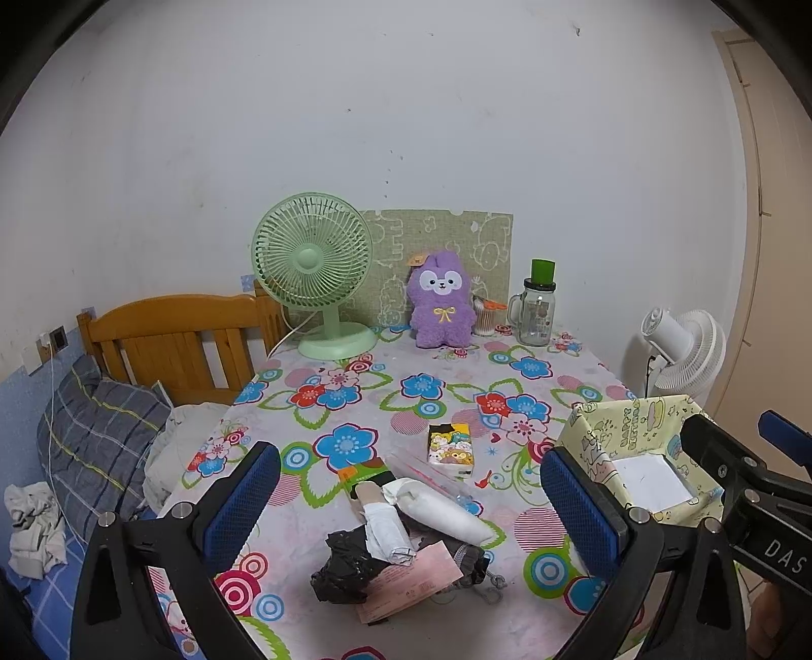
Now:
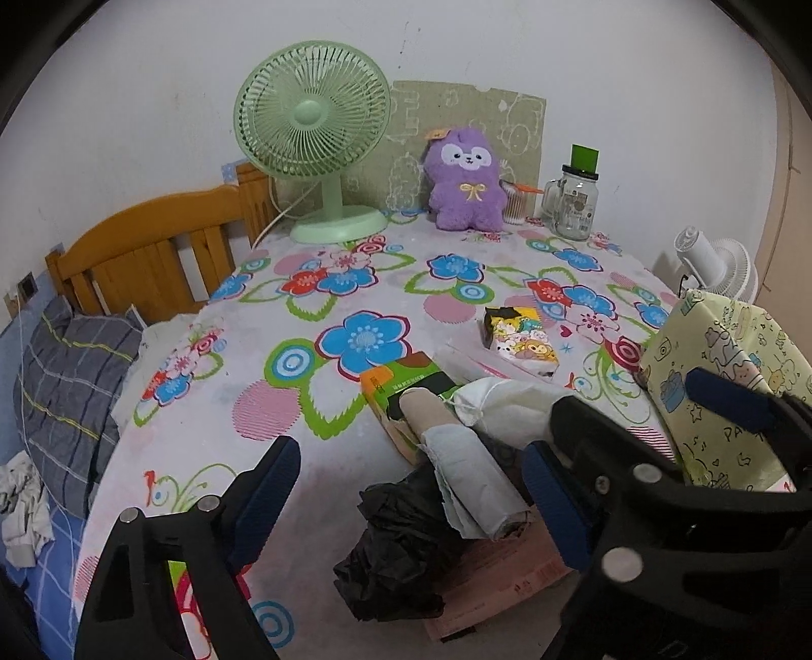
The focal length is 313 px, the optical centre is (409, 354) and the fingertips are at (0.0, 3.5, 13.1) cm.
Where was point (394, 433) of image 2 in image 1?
[354, 507]
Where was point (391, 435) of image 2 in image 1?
[353, 508]
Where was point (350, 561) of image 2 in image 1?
[320, 571]
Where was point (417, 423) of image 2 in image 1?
[362, 500]
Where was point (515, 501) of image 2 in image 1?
[402, 542]
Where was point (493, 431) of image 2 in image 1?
[401, 508]
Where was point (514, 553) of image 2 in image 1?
[407, 574]
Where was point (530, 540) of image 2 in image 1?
[416, 568]
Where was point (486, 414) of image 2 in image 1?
[398, 499]
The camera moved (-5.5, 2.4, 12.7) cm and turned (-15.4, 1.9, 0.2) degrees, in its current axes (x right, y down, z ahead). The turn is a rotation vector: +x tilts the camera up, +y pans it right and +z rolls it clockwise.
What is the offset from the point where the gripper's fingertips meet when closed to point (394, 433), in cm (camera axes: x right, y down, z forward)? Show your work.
In image 1: (354, 507)
Lens distortion: too large to triangulate
Depth by eye ≈ 18.5 cm
Right of the camera = (x − centre x) × depth ÷ focal length = (394 − 409) × 18.5 ÷ 313 = -0.9 cm
Down from the camera = (y − centre y) × depth ÷ focal length = (433 − 354) × 18.5 ÷ 313 = 4.7 cm
Offset = (right, down, depth) − fingertips = (-0.9, 4.7, 18.5) − (0.0, 3.5, 13.1) = (-0.9, 1.2, 5.4) cm
Between the fingers? no
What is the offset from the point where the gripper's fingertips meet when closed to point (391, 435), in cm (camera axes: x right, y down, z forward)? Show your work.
In image 1: (353, 508)
Lens distortion: too large to triangulate
Depth by eye ≈ 18.9 cm
Right of the camera = (x − centre x) × depth ÷ focal length = (391 − 409) × 18.9 ÷ 313 = -1.1 cm
Down from the camera = (y − centre y) × depth ÷ focal length = (435 − 354) × 18.9 ÷ 313 = 4.9 cm
Offset = (right, down, depth) − fingertips = (-1.1, 4.9, 18.9) − (0.0, 3.5, 13.1) = (-1.1, 1.4, 5.8) cm
Between the fingers? no
